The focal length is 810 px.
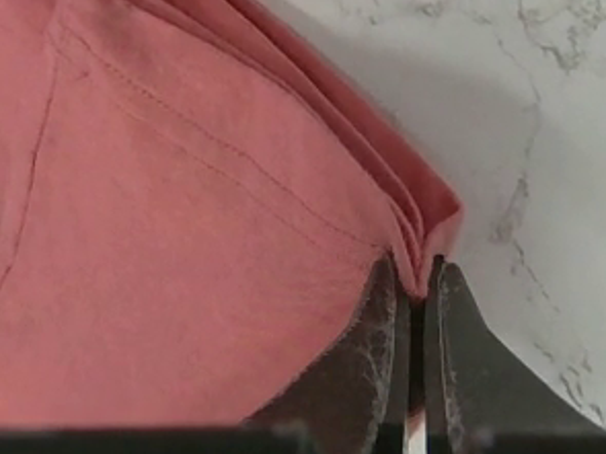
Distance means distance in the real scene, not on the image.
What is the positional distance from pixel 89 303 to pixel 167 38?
0.07m

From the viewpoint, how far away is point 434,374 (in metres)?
0.10

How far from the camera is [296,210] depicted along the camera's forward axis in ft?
0.63

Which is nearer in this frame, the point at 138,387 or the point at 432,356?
the point at 432,356

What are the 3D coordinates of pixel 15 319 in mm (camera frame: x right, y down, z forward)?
(-78, 25, 239)

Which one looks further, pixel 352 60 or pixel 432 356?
pixel 352 60

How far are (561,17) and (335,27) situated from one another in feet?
0.18

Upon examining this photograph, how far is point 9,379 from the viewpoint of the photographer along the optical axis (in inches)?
9.51

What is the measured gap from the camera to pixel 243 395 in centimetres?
20.8

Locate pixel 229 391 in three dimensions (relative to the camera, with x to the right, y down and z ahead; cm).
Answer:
(-1.8, 4.1, 21.0)

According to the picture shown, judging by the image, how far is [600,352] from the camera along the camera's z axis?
0.17 meters

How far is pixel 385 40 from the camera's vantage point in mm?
187

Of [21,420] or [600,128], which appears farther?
[21,420]

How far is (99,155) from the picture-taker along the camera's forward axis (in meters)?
0.22

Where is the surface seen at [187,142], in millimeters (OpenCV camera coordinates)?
(-28, -21, 207)

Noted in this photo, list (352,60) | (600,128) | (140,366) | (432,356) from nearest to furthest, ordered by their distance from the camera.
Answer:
(432,356)
(600,128)
(352,60)
(140,366)

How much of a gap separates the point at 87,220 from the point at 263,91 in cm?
6.4

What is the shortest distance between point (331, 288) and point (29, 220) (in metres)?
0.09

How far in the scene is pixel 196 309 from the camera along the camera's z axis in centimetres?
21.1

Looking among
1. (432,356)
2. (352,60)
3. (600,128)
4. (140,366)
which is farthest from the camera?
(140,366)

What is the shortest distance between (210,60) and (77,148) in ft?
0.16

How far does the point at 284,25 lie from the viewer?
19.8 cm
